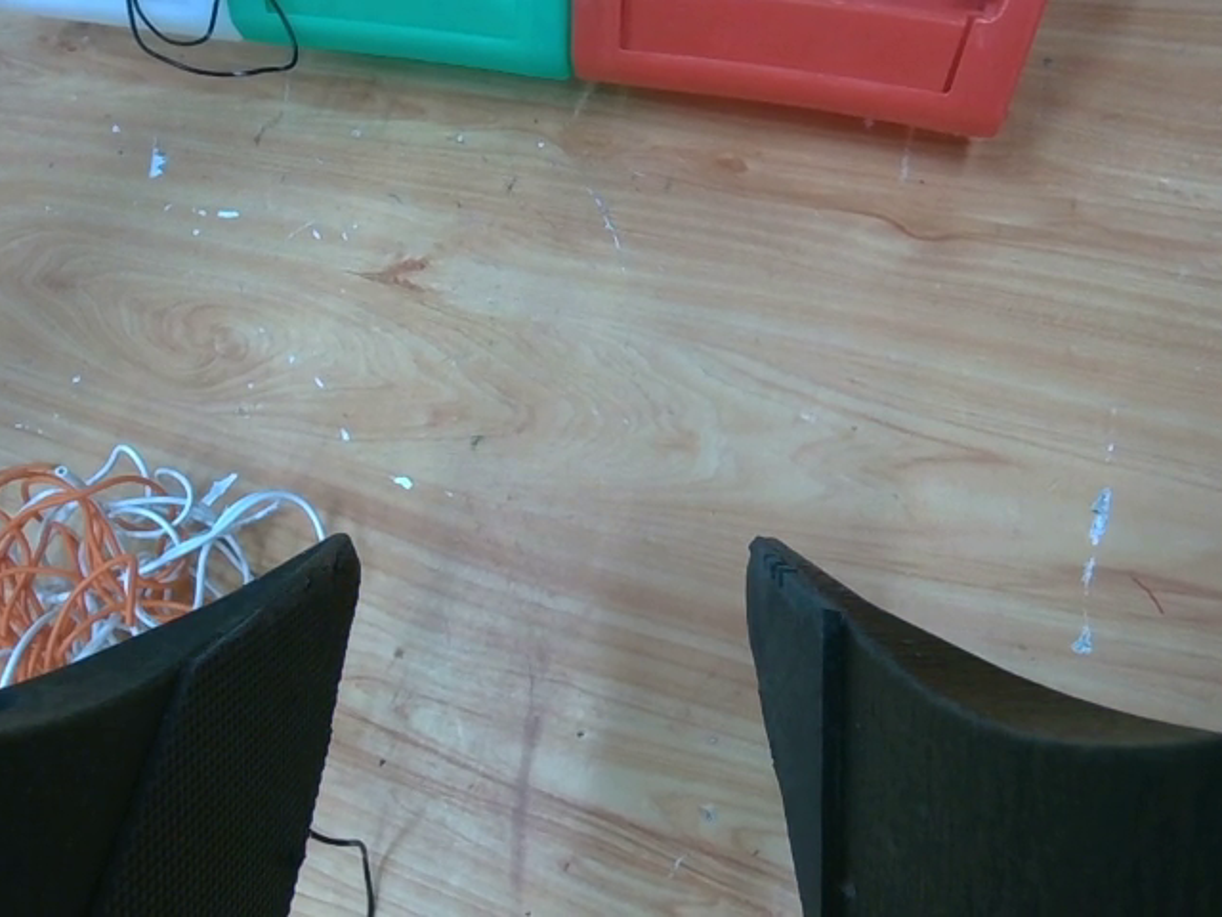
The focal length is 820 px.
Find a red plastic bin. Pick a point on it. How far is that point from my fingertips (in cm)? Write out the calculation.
Where the fingertips would meet: at (553, 562), depth ≈ 14.9 cm
Red plastic bin: at (911, 62), depth ≈ 21.0 cm
Ahead = object depth − fingertip depth = 21.0 − 14.9 = 6.1 cm
Right of the fingertips ≈ 9.0 cm
Down from the fingertips ≈ -12.1 cm
Straight-line distance = √(ahead² + right² + down²) = √(6.1² + 9.0² + (-12.1)²) = 16.3 cm
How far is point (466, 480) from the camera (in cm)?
24.6
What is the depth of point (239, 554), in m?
0.25
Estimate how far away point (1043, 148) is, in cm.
23.6
